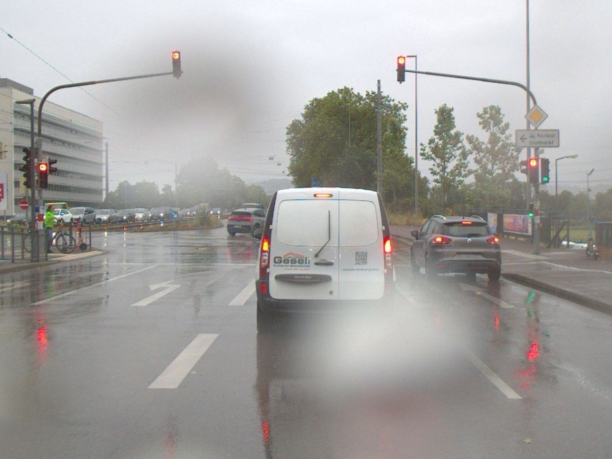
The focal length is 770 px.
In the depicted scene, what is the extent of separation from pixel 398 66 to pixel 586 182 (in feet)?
24.6

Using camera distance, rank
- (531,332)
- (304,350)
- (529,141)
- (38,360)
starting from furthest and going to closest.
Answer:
(529,141) > (531,332) > (304,350) > (38,360)

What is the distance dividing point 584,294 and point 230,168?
293 inches

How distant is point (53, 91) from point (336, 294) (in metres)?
20.2

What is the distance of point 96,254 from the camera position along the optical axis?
27.4 meters

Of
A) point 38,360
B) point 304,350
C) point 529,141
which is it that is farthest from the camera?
point 529,141

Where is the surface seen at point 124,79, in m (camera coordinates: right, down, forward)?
(-6.22, -4.90, 26.67)

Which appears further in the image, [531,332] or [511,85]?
[511,85]

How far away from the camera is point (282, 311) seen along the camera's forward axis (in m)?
9.38

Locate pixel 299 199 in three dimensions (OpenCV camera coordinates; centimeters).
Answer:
(-8, -35, 945)

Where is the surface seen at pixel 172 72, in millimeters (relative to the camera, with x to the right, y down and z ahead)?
(-4546, -5090, 26446)

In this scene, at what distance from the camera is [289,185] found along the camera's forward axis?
942 cm

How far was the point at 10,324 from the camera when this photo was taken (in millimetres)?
10417

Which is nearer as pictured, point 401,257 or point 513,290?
point 401,257

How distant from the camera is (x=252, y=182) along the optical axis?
9.46 m

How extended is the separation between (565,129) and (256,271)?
1974 centimetres

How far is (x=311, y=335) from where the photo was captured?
30.5 ft

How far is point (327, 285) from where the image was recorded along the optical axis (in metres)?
9.34

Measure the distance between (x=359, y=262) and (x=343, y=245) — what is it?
270 millimetres

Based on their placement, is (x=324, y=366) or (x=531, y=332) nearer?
(x=324, y=366)

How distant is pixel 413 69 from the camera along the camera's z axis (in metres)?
26.6

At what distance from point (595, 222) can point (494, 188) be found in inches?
756

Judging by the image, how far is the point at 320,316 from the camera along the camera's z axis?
9.28 metres
